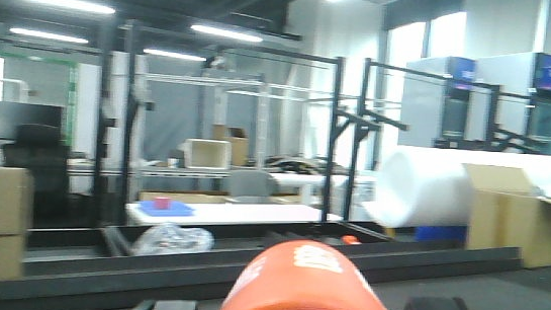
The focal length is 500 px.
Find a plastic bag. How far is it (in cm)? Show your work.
Pixel: (167, 238)
Opposite edges: (137, 240), (213, 236)
Apparent span = √((213 - 137)² + (240 - 236)²) = 76 px
Actual span ≈ 25.6 cm
Distance = focal length · actual span / apparent span = 500 · 25.6 / 76 = 168.4 cm
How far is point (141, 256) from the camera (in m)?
1.296
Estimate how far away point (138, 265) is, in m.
1.292
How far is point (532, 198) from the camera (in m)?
1.640
